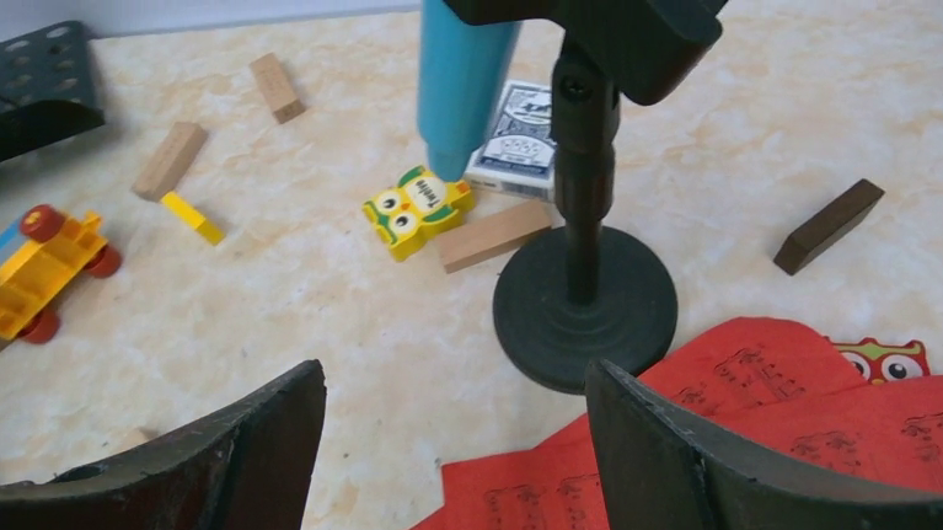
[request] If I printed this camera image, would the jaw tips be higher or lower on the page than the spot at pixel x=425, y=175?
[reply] lower
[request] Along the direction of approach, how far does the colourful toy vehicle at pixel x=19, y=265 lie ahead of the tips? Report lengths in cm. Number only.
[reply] 17.7
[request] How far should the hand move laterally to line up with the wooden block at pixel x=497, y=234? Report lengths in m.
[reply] right 0.022
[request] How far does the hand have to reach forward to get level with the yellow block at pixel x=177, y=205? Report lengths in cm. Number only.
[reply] 23.2
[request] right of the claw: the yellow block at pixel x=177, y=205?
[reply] no
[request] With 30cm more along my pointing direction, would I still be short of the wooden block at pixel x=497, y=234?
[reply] no
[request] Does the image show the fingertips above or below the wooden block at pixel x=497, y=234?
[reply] below
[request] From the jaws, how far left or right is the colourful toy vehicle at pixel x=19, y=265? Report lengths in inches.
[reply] left 12.3
